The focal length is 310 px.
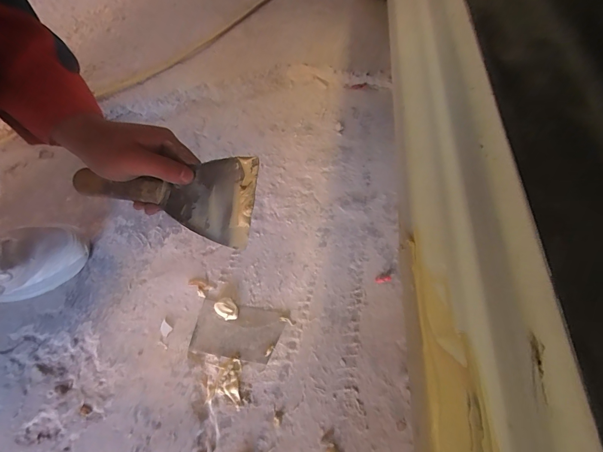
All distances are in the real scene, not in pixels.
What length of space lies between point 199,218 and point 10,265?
317 millimetres

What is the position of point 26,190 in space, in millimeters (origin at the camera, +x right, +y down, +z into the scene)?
(-490, -64, 561)

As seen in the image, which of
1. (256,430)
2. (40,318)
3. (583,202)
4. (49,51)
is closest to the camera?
(583,202)

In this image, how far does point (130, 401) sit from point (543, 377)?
462 mm

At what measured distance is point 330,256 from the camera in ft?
1.73

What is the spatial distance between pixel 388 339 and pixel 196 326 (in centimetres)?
28.2

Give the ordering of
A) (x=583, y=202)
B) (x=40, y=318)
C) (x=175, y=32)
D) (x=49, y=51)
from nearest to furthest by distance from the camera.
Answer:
(x=583, y=202) < (x=49, y=51) < (x=40, y=318) < (x=175, y=32)

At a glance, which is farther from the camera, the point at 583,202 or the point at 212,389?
the point at 212,389

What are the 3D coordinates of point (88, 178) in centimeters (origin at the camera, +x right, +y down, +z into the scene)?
(-22.7, -5.1, 33.6)

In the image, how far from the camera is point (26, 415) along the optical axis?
15.71 inches

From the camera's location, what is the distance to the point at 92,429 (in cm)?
39.5

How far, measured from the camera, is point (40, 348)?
0.44 metres

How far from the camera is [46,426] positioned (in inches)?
15.53

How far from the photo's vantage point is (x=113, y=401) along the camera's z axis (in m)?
0.41

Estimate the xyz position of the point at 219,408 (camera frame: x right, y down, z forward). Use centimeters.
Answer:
(-10.7, 23.9, 41.2)

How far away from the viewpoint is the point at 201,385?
42.3cm

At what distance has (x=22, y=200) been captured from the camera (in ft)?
1.80

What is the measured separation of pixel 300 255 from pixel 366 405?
0.24 meters

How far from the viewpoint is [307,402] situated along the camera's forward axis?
420 mm

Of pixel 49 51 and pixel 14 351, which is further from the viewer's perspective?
pixel 14 351

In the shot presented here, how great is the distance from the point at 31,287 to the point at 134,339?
0.17 metres

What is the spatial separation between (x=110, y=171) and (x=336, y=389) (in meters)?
0.38

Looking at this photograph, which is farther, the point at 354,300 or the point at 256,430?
the point at 354,300
